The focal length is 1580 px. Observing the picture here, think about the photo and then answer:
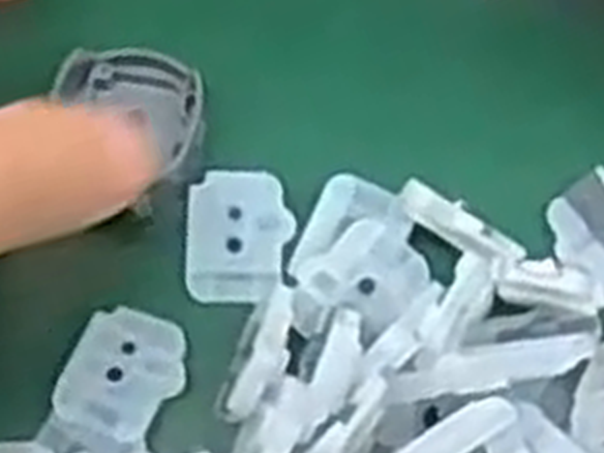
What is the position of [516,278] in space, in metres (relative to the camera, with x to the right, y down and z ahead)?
(0.033, 0.008, 0.241)

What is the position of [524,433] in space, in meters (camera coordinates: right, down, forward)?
(0.032, 0.030, 0.231)

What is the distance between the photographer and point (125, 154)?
9.04 inches

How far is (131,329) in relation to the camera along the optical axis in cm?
25.1

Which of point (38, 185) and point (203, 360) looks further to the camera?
point (203, 360)

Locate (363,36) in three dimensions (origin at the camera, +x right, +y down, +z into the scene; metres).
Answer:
(0.011, -0.033, 0.277)

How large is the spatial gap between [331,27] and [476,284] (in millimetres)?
61

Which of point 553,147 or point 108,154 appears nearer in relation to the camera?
point 108,154

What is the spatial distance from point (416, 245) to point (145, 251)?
0.045 m

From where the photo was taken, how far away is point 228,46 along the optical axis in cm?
27.7

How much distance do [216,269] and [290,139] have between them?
3.1cm

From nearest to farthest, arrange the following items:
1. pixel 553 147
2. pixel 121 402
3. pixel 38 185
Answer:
1. pixel 38 185
2. pixel 121 402
3. pixel 553 147

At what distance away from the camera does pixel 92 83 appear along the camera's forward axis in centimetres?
26.6

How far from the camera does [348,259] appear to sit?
0.816 feet

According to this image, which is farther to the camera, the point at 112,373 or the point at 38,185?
the point at 112,373

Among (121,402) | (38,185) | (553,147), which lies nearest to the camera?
(38,185)

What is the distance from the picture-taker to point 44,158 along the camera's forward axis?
217mm

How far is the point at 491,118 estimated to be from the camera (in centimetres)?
27.4

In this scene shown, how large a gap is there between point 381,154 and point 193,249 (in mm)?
39

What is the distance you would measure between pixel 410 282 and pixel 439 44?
0.160ft

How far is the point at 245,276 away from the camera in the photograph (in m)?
0.257

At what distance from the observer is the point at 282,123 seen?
275 mm

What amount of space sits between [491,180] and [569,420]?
4.9 centimetres
